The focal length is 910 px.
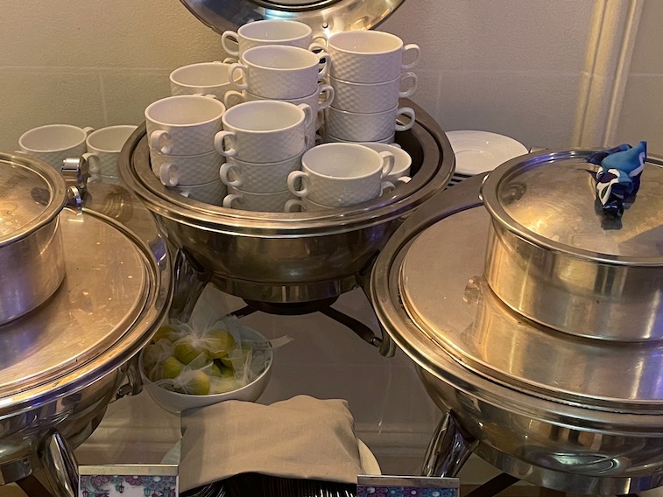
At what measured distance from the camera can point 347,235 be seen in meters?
0.94

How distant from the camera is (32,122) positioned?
4.21 feet

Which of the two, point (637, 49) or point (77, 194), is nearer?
point (77, 194)

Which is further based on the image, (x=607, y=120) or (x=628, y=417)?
(x=607, y=120)

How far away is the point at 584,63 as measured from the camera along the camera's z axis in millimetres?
1248

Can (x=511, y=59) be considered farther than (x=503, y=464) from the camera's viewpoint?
Yes

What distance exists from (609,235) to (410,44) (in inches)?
20.7

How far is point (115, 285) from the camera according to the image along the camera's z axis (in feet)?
2.77

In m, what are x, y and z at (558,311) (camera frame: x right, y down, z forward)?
(0.19, 0.05, 0.77)

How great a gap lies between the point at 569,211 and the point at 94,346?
0.42m

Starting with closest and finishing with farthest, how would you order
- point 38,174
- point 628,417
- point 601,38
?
1. point 628,417
2. point 38,174
3. point 601,38

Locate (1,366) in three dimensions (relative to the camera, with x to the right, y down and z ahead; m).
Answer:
(-0.27, 0.10, 0.73)

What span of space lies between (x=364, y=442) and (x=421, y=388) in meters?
0.09

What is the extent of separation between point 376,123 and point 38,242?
43cm

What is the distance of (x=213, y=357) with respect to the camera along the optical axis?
1.02m

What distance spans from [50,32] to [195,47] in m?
0.19

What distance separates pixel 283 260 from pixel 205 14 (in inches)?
15.6

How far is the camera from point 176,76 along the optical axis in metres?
1.09

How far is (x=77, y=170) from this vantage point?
3.31 ft

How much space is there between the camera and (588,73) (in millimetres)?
1249

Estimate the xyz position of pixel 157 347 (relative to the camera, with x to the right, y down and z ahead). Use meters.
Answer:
(-0.20, 0.11, 1.01)

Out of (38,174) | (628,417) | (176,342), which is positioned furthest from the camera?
(176,342)

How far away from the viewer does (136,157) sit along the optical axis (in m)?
1.05
